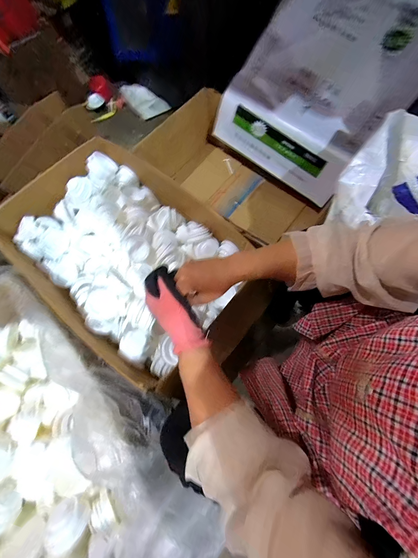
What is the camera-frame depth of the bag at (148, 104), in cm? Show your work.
Edges: (120, 86), (160, 115)
Real size parallel to the image plane: about 26.6 cm
Apparent size = sqrt((160 - 120)^2 + (115 - 86)^2) = 49 px
Focal length: about 230 px
Depth = focal length * real size / apparent size = 230 * 26.6 / 49 = 124.9 cm
